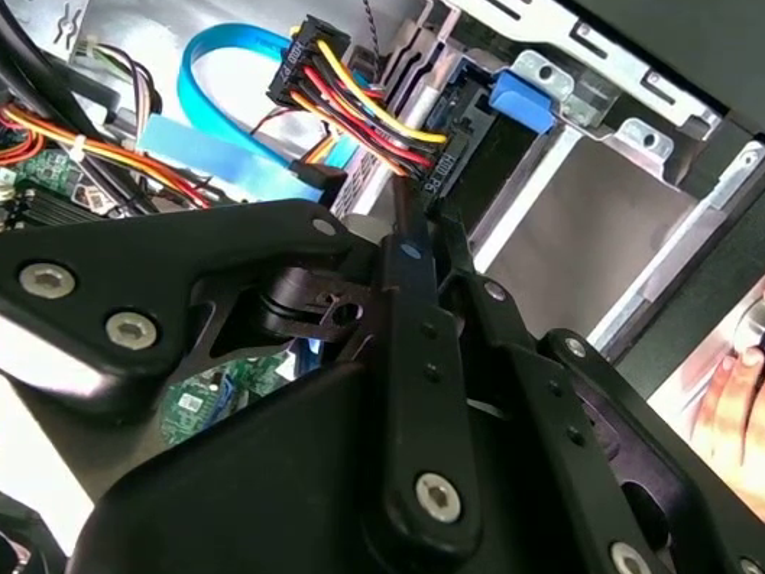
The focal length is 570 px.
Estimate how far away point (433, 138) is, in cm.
15.7
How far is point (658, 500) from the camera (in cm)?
9.3
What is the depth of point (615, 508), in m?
0.072
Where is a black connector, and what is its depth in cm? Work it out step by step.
Location: (313, 31)
Opposite edges: (282, 105), (331, 26)
Size in pixels = √((331 − 282)² + (105 − 26)²) = 93 px
Physical size ≈ 2.5 cm
Distance from the camera = focal length × physical size / size in pixels = 570 × 2.5 / 93 = 15.3 cm
